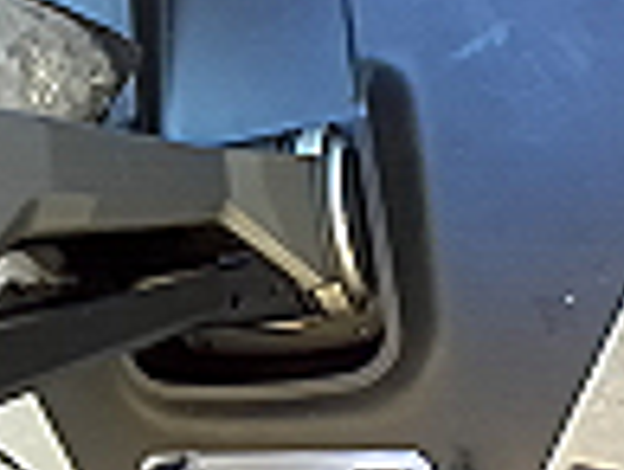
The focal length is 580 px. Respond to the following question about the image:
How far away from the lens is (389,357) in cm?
36.6

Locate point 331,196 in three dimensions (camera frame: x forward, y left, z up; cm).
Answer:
(32.2, -1.1, 2.1)

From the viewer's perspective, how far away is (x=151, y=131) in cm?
49.1

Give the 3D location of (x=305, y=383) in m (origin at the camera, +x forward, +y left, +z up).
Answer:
(0.380, 0.004, -0.096)

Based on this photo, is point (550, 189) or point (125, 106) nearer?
point (550, 189)

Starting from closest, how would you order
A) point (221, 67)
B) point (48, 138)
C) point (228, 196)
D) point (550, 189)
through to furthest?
point (48, 138)
point (228, 196)
point (550, 189)
point (221, 67)

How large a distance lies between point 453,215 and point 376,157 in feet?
0.207

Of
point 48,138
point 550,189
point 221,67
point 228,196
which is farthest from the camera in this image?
point 221,67

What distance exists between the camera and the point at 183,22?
1.573 ft

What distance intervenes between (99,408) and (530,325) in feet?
1.127

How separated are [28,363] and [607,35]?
1.180 ft

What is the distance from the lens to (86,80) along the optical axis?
0.325 m

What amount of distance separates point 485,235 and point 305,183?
0.428ft

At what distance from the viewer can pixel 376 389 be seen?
386mm

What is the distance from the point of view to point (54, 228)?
0.164 metres

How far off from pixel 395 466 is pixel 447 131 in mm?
221

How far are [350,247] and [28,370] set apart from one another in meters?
0.196

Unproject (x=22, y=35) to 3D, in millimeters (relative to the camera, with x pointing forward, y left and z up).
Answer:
(292, 149, 103)

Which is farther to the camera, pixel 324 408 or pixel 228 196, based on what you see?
pixel 324 408

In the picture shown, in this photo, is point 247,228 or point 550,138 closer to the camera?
point 247,228

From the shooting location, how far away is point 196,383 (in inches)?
16.56

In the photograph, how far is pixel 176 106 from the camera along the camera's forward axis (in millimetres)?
482

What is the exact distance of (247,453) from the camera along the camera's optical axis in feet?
1.395
